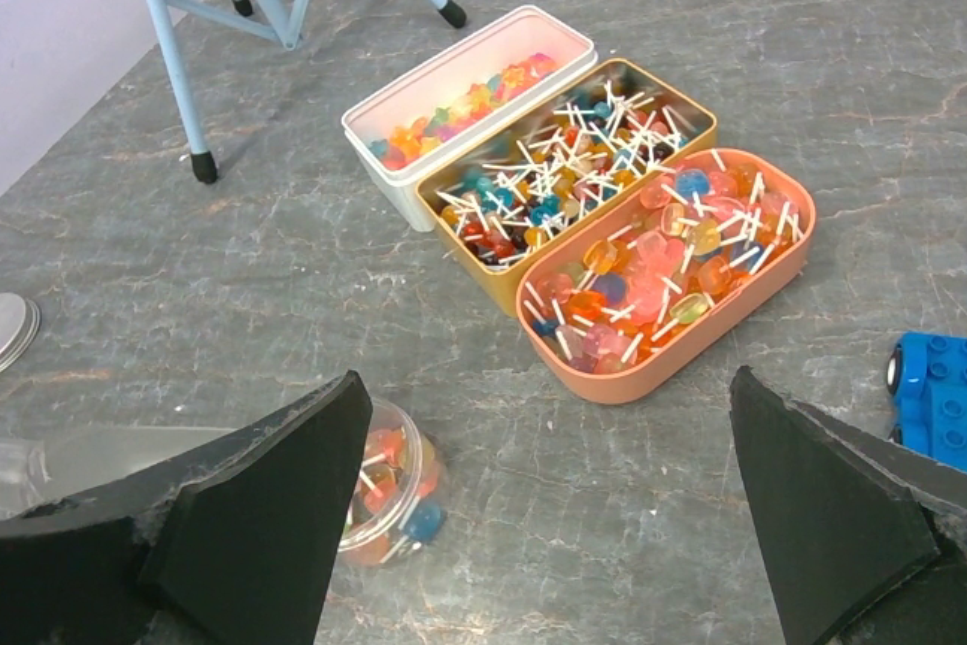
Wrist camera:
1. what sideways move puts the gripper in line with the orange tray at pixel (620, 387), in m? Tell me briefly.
I'd say 0.038 m right.
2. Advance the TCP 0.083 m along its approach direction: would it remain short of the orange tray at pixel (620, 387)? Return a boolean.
true
